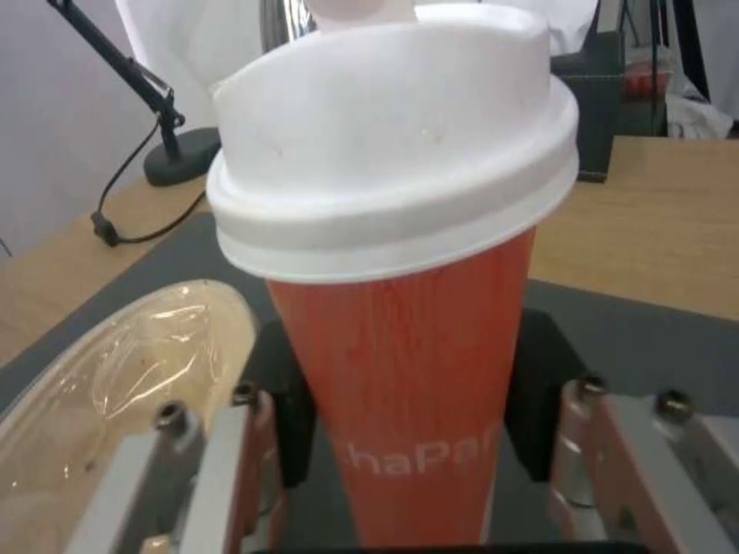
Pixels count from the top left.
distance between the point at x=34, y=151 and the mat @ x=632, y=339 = 114 centimetres
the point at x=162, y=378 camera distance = 26 centimetres
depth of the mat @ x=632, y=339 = 27 centimetres
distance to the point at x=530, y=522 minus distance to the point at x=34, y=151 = -64 centimetres
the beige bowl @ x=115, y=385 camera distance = 25 centimetres
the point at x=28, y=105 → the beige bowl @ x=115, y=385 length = 88 centimetres
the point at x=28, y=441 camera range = 22 centimetres
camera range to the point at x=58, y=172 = 88 centimetres
